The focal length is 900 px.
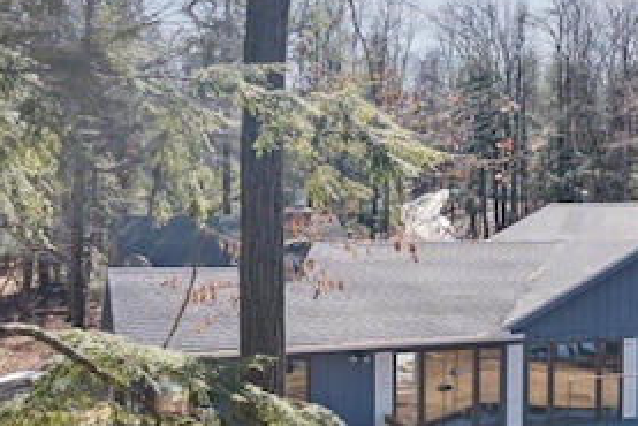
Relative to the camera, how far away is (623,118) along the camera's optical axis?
3667 centimetres

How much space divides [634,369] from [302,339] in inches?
237

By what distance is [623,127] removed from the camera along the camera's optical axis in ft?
122

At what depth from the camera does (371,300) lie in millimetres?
15565

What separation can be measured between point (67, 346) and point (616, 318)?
12.3 meters

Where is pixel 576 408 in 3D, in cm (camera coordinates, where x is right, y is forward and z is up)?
(445, 1510, -340)

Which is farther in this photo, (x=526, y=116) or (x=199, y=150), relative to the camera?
(x=526, y=116)

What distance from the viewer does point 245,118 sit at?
20.4 ft

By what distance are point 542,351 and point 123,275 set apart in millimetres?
7081

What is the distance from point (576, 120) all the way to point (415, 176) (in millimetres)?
35769

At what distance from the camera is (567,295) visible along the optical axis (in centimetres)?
1468

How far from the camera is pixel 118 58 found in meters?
4.30

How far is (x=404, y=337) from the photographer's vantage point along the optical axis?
46.2 feet

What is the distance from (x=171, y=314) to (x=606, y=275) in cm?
713

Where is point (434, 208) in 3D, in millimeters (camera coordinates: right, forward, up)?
(5088, 39376, 198)

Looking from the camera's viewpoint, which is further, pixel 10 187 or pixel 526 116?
pixel 526 116

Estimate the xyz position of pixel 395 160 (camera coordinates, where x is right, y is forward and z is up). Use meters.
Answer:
(0.41, 4.77, 0.28)

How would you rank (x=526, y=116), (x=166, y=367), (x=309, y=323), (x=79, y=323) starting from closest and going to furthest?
(x=166, y=367) → (x=309, y=323) → (x=79, y=323) → (x=526, y=116)

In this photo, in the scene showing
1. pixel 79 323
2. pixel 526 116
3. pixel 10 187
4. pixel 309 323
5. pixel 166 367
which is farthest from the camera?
pixel 526 116

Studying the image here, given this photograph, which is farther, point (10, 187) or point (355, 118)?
point (10, 187)

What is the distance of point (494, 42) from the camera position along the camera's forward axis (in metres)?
41.3

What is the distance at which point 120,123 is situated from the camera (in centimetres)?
451

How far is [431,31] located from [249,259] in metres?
28.9
